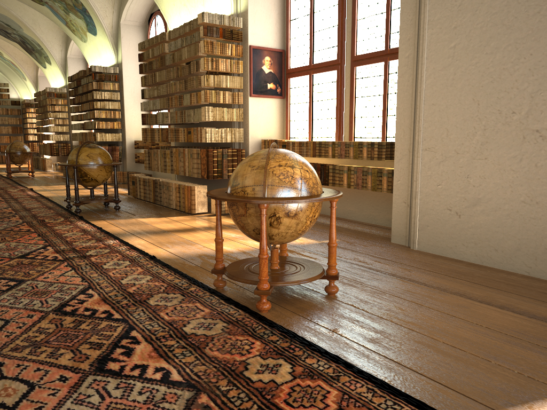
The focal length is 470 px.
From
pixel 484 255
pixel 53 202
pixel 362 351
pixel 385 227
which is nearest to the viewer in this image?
pixel 362 351

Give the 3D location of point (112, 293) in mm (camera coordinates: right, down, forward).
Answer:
(-1525, 750, 4499)

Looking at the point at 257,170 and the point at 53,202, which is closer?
the point at 257,170

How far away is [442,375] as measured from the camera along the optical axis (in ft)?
9.80

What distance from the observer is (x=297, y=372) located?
117 inches

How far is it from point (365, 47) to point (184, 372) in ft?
22.1

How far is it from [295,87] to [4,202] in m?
7.20

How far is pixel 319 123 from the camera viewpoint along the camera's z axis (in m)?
9.25

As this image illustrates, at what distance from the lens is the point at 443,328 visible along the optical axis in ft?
12.3

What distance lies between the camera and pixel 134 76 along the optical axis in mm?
15979

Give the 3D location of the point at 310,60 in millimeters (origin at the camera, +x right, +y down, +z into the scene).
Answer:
(719, -2994, 9177)

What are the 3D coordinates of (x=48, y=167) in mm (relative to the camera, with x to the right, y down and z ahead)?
(-10471, -2172, 22078)

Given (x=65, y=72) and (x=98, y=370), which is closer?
(x=98, y=370)

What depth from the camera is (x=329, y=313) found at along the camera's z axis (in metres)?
4.05

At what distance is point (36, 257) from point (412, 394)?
4892 millimetres

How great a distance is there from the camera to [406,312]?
408cm

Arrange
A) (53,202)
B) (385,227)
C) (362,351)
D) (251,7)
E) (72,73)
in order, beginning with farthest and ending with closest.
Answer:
(72,73) > (53,202) > (251,7) > (385,227) > (362,351)

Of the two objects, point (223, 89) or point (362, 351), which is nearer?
point (362, 351)

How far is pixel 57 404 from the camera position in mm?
2616

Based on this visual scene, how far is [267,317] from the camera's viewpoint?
3946 mm

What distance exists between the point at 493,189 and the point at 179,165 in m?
6.79

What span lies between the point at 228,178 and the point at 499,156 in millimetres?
5402

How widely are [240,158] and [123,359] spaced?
6782 millimetres
